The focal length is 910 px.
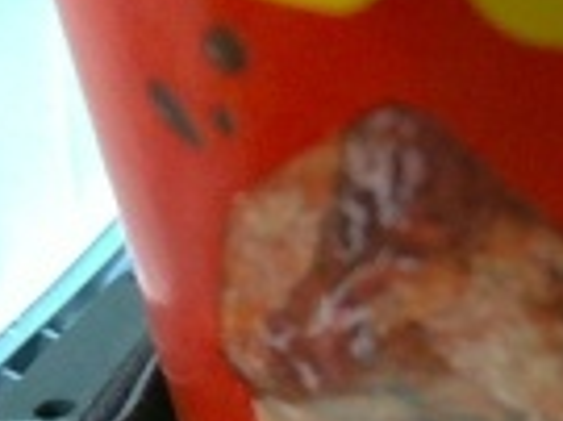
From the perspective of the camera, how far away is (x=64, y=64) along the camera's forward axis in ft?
0.713

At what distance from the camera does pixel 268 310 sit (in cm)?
5.2

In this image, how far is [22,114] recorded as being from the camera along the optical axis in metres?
0.211

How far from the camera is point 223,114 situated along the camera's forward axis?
0.046 meters

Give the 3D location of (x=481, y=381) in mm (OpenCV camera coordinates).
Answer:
(11, 9, 48)

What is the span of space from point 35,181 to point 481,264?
7.53 inches

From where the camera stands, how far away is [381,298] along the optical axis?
0.156ft

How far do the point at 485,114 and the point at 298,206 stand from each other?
1.2 cm

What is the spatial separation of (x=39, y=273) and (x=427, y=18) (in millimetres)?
207

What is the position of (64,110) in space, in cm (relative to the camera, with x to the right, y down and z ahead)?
(-4.9, -2.3, 22.3)

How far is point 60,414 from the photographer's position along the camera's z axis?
7.3 cm

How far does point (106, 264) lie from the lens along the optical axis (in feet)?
0.817

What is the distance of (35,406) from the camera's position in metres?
0.073

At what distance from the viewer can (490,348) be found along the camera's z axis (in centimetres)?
4.7

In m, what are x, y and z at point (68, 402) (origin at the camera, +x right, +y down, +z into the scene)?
(-0.016, 0.015, 0.073)
